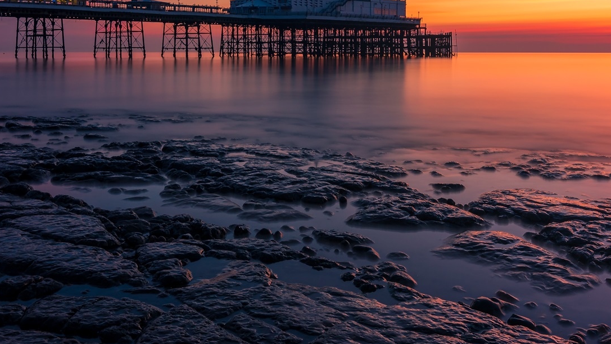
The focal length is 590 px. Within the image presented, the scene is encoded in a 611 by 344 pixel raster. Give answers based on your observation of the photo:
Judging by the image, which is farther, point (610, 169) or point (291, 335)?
point (610, 169)

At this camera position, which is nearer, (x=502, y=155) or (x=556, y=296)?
(x=556, y=296)

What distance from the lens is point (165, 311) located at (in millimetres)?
5039

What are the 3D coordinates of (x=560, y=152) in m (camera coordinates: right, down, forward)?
(5.81, -0.46, 13.46)

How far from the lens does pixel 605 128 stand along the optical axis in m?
18.0

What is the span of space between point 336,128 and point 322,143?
2901mm

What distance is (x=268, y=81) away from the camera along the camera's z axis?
3610cm

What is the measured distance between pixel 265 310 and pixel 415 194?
15.3ft

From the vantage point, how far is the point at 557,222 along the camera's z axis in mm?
7700

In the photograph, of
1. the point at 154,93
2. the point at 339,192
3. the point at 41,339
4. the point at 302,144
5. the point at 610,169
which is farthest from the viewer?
the point at 154,93

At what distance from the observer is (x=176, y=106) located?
902 inches

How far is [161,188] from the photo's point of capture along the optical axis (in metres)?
9.42

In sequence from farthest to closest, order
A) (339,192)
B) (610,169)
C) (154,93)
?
(154,93)
(610,169)
(339,192)

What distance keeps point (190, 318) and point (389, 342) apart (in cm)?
158

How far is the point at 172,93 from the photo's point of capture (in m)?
28.6

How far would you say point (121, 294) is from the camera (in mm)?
5396

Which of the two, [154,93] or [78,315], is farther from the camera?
[154,93]

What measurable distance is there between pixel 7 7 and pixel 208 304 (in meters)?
65.1

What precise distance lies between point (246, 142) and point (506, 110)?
12.7 m

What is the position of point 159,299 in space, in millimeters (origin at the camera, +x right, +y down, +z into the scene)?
(-1274, 1101, 5306)

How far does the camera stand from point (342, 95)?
27.1 m

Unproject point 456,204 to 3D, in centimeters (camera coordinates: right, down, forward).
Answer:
(215, 45, 851)

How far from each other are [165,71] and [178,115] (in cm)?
2960
